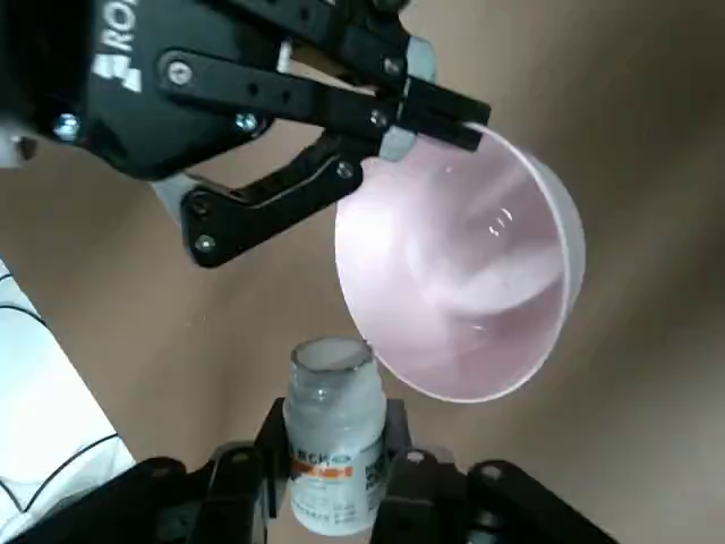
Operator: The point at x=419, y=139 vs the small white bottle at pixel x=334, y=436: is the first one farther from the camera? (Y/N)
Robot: Y
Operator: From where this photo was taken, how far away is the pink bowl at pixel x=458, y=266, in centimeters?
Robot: 22.6 centimeters
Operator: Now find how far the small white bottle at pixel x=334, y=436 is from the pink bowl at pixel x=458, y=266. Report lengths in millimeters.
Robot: 130 millimeters
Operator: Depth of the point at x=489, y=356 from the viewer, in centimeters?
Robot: 20.3 centimeters
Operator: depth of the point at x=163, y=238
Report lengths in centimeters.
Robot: 57.1 centimeters
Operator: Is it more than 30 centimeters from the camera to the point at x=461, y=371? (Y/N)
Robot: N
